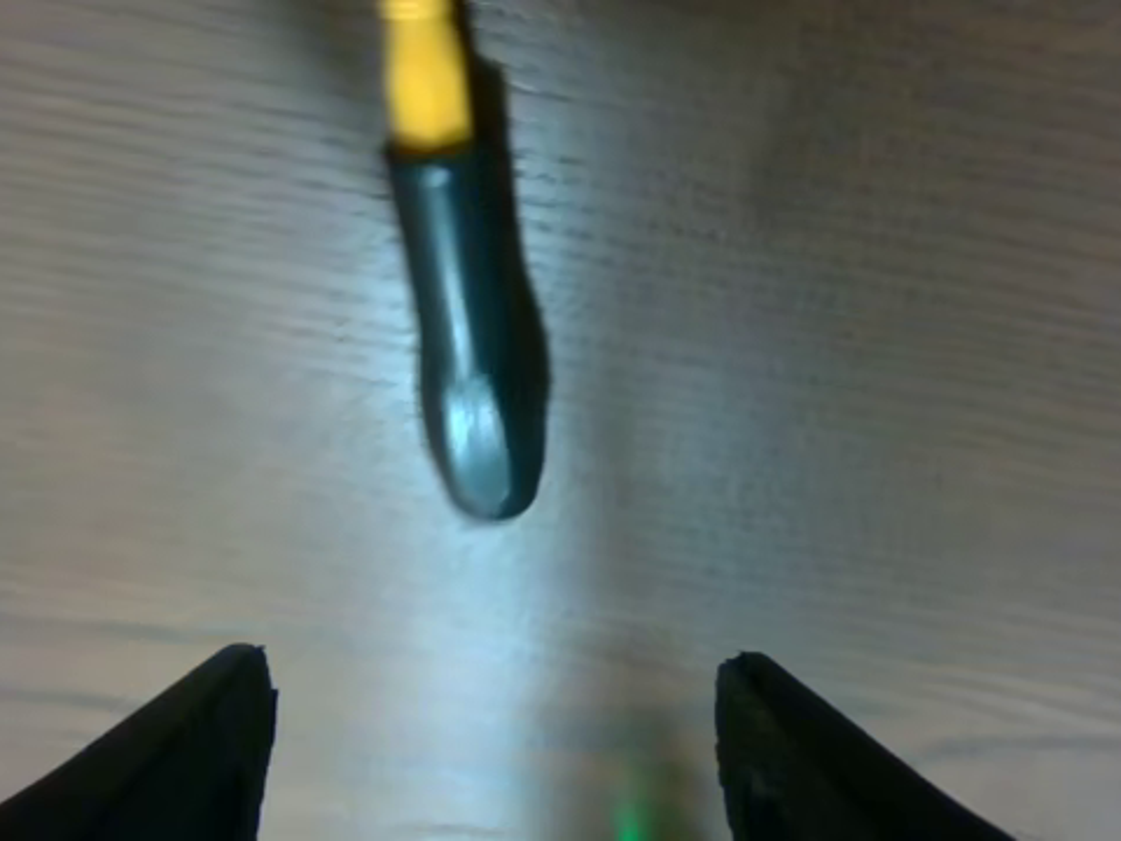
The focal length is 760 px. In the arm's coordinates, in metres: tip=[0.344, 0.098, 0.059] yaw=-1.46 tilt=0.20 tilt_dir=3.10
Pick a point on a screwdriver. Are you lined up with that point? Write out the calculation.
Screwdriver: at (475, 381)
Spot straight below the gripper: (503, 434)
Error right in the image ≈ -0.006 m
Error up in the image ≈ 0.012 m
Image right, in the arm's axes = (cos(yaw), sin(yaw)) = (cos(-1.46), sin(-1.46)) = (0.111, -0.994)
Image up, in the arm's axes = (-sin(yaw), cos(yaw)) = (0.994, 0.111)
Move = error right × image right + error up × image up = -0.006 × (0.111, -0.994) + 0.012 × (0.994, 0.111) = (0.011, 0.007) m
New position = tip + move = (0.344, 0.098) + (0.011, 0.007) = (0.355, 0.105) m
Distance to move = √(0.011² + 0.007²) = 0.013 m
Lined up (within 0.02 m)? 0.013 < 0.02, so yes
